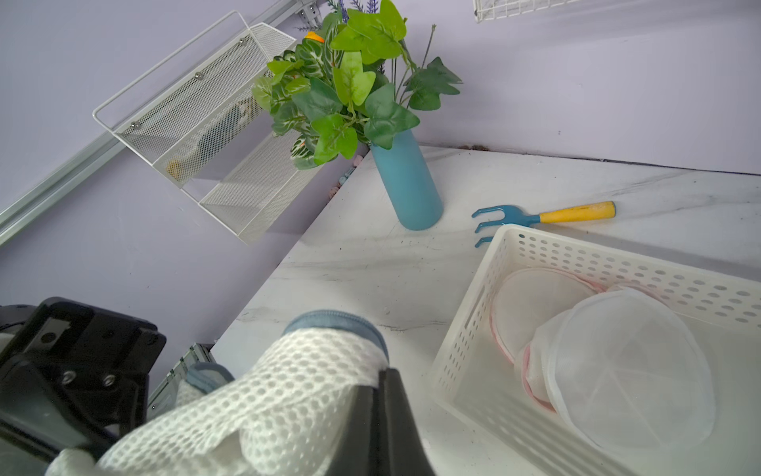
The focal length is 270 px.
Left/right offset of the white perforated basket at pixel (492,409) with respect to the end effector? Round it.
Approximately 15cm to the right.
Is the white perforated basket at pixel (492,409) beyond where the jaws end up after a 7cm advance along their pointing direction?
yep
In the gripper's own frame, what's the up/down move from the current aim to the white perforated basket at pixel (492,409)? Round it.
The white perforated basket at pixel (492,409) is 26cm down.
